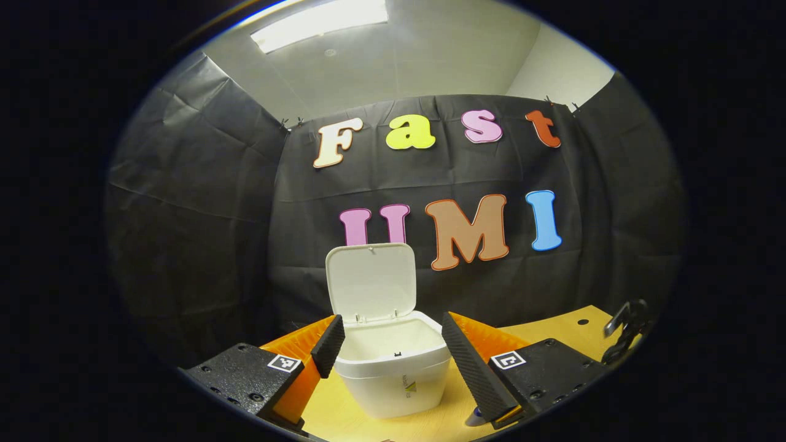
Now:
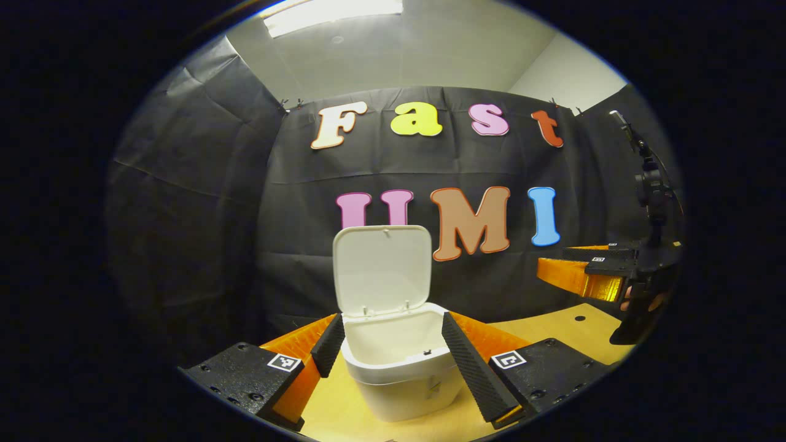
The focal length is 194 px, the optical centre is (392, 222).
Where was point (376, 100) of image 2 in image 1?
[370, 115]
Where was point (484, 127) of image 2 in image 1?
[477, 134]
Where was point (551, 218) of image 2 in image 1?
[552, 221]
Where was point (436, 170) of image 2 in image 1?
[432, 182]
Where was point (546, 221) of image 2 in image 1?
[546, 225]
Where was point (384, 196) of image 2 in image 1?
[383, 211]
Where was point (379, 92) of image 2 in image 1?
[373, 106]
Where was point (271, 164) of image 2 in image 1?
[278, 183]
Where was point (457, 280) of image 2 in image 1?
[458, 287]
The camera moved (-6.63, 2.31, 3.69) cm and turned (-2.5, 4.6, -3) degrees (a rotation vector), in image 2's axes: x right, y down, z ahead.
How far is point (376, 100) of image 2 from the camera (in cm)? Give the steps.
Match in image 1: (370, 115)
Lens distortion: too large to triangulate
Estimated depth ≈ 82.3 cm
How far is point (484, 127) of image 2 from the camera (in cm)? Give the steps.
Match in image 1: (477, 134)
Lens distortion: too large to triangulate
Estimated depth ≈ 72.4 cm
